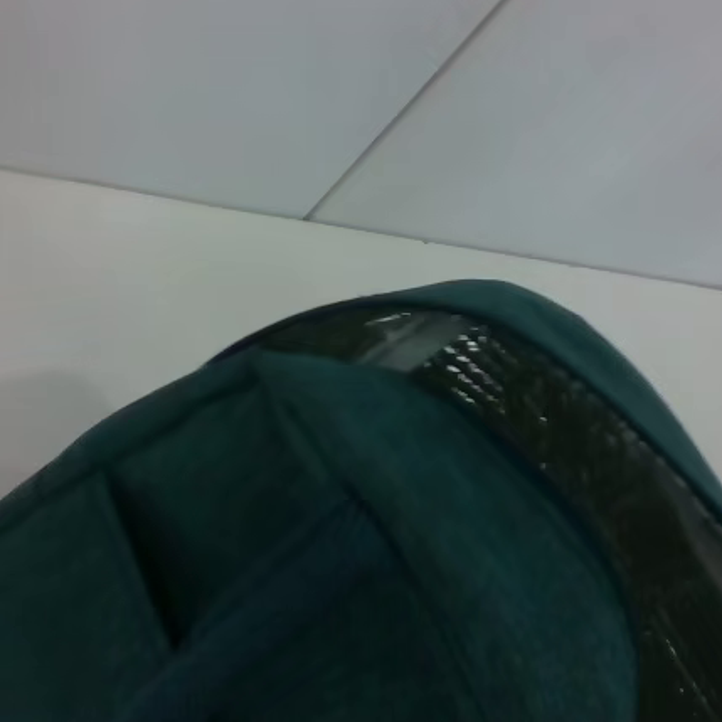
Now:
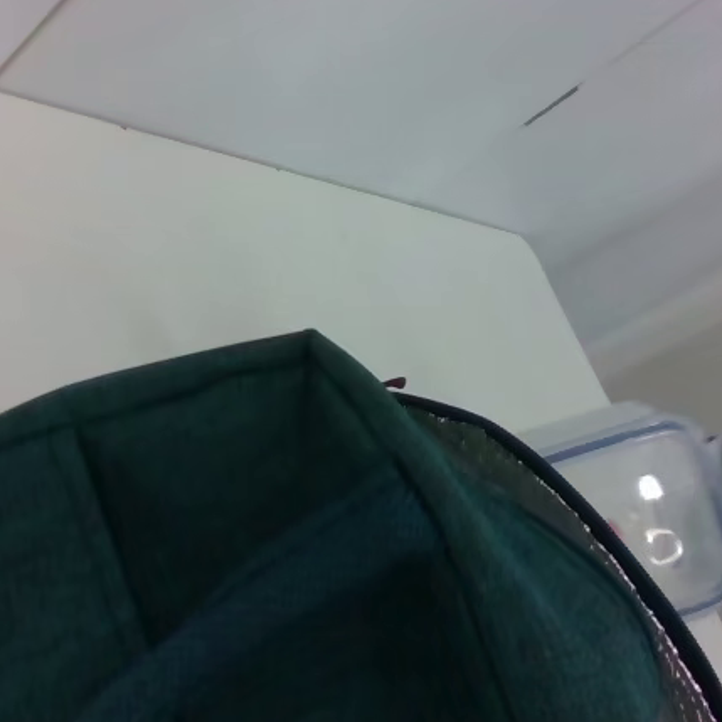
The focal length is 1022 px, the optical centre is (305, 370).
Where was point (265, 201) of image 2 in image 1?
[559, 299]
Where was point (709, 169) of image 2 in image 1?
out of view
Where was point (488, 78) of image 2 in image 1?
out of view
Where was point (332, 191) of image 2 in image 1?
[626, 281]
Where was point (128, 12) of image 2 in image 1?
[436, 142]
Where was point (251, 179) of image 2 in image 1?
[545, 278]
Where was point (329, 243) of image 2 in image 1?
[625, 336]
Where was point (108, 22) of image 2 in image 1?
[417, 153]
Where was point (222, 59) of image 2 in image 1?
[522, 173]
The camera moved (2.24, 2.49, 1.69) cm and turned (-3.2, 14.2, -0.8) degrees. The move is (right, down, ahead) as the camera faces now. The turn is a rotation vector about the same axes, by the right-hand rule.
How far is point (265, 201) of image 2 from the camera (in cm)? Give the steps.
Same point in image 1: (559, 299)
Lens distortion: small
Corrected for the turn = (559, 299) rotated by (3.2, -14.2, 0.8) degrees = (303, 246)
Parallax in y = 246 − 201 = 45 px
Pixels from centre = 246 − 370 = -124 px
Depth = (focal length × move down − pixels from centre × move ahead) / parallax = (1022 × 2.49 − (-124) × 1.69) / 45 = (2544.78 − (-209.56)) / 45 = 2754.34 / 45 = 61.2 cm
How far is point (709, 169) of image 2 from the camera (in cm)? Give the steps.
Same point in image 1: out of view, so can't triangulate
Depth by eye ≈ 94.2 cm
